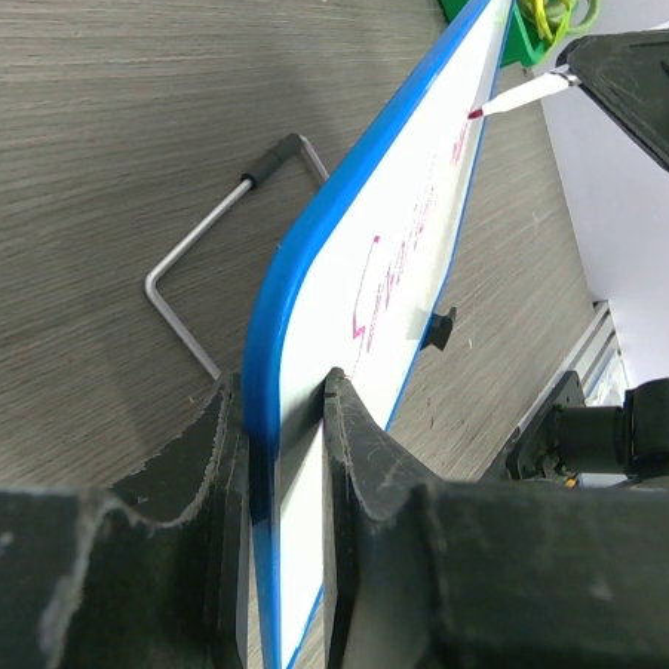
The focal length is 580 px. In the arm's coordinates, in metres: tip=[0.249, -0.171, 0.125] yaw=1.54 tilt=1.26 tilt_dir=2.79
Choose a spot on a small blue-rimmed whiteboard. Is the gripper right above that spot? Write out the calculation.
Small blue-rimmed whiteboard: at (356, 276)
Where the gripper would land: (77, 414)
Error right in the picture: about 0.003 m
Error up in the picture: about 0.025 m
Picture right, in the arm's axes = (cos(yaw), sin(yaw)) = (cos(1.54), sin(1.54)) = (0.031, 1.000)
Picture up, in the arm's axes = (-sin(yaw), cos(yaw)) = (-1.000, 0.031)
Move = error right * picture right + error up * picture up = 0.003 * (0.031, 1.000) + 0.025 * (-1.000, 0.031) = (-0.025, 0.004) m
Goal = tip + move = (0.249, -0.171) + (-0.025, 0.004) = (0.224, -0.167) m
Length of the move = sqrt((-0.025)^2 + 0.004^2) = 0.025 m
Lined up (within 0.02 m)? 0.025 >= 0.02, so no
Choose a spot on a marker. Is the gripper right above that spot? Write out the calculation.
Marker: at (564, 79)
Where the gripper would land: (77, 414)
Error right in the picture: about 0.133 m
Error up in the picture: about 0.142 m
Picture right, in the arm's axes = (cos(yaw), sin(yaw)) = (cos(1.54), sin(1.54)) = (0.031, 1.000)
Picture up, in the arm's axes = (-sin(yaw), cos(yaw)) = (-1.000, 0.031)
Move = error right * picture right + error up * picture up = 0.133 * (0.031, 1.000) + 0.142 * (-1.000, 0.031) = (-0.138, 0.137) m
Goal = tip + move = (0.249, -0.171) + (-0.138, 0.137) = (0.111, -0.034) m
Length of the move = sqrt((-0.138)^2 + 0.137^2) = 0.194 m
Lined up (within 0.02 m)? 0.194 >= 0.02, so no
